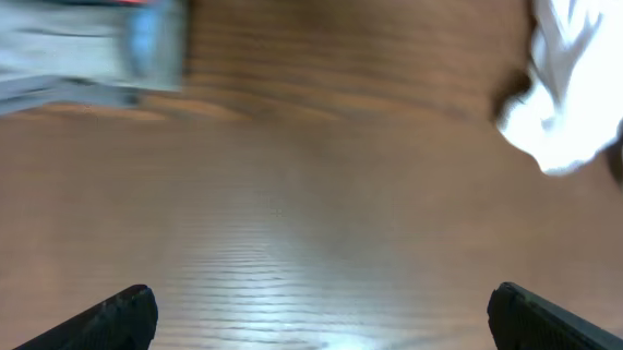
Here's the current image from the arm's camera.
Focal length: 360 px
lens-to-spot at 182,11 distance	27.7 cm.
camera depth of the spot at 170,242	28.0 cm.
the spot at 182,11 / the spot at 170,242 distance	18.0 cm.
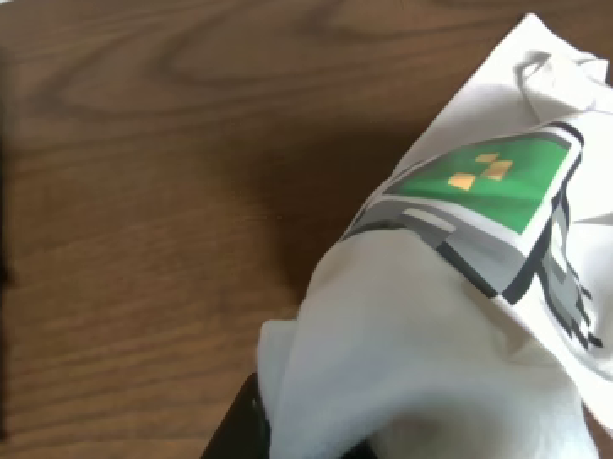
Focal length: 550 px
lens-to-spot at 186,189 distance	35.7 cm.
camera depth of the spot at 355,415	7.7 cm.
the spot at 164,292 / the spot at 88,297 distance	4.8 cm.
